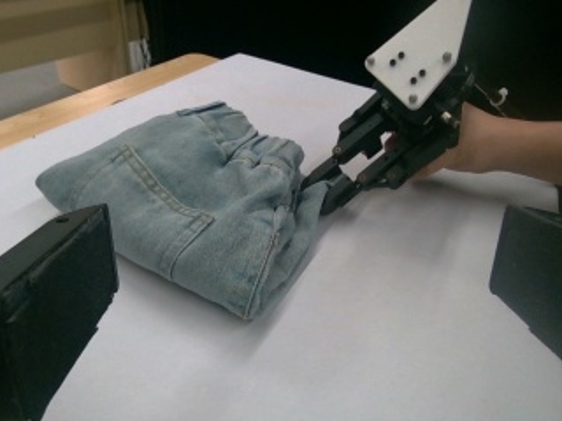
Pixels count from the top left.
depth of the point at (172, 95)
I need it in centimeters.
50.6 cm

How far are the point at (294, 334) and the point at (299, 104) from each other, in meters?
0.359 m

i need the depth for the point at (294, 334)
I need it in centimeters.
24.2 cm

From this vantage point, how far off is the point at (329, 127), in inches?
18.8 in

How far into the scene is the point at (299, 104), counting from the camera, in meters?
0.522 m

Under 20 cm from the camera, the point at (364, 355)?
no

